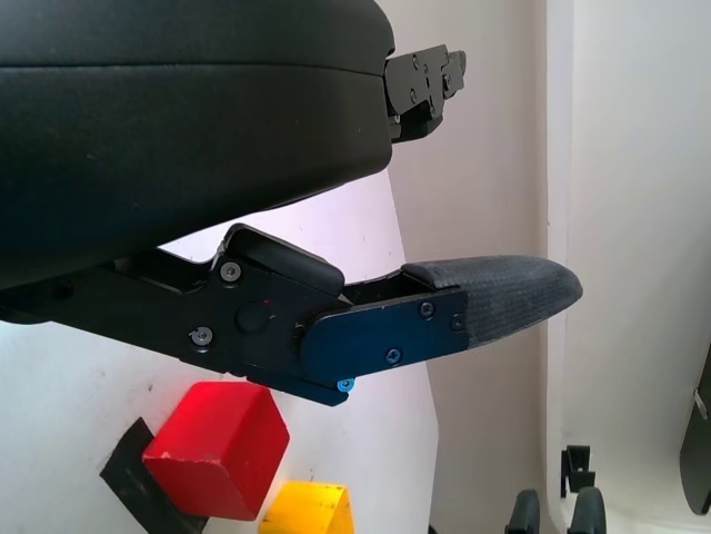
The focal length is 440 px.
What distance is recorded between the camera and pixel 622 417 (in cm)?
66.9

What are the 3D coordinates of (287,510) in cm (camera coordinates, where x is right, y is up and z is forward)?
(-4.3, -15.8, 27.7)

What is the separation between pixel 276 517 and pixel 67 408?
0.163 m

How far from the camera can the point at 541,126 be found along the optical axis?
0.450m

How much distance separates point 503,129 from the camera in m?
0.471

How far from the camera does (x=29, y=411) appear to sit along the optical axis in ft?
0.502

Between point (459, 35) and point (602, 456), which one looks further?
point (602, 456)

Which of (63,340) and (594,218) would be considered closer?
(63,340)

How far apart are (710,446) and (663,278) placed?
266 millimetres

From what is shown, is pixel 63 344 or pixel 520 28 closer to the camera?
pixel 63 344

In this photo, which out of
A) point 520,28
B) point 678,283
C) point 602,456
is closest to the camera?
point 520,28

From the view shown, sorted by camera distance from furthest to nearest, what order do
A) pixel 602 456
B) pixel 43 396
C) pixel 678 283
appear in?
pixel 602 456
pixel 678 283
pixel 43 396

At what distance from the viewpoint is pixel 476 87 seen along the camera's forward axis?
459 millimetres

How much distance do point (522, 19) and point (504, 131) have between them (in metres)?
0.108

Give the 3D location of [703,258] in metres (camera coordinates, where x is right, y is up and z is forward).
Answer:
(0.423, 0.005, 0.522)

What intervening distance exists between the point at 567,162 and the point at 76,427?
0.418m

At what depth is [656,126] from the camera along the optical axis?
468mm

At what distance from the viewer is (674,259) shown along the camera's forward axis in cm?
53.2

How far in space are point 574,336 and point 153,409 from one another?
1.933 feet

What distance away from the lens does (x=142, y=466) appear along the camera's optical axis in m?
0.192

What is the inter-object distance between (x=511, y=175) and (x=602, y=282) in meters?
0.209

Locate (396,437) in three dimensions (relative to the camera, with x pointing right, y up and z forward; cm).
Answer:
(4.9, -20.4, 50.7)

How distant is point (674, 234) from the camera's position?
517 millimetres
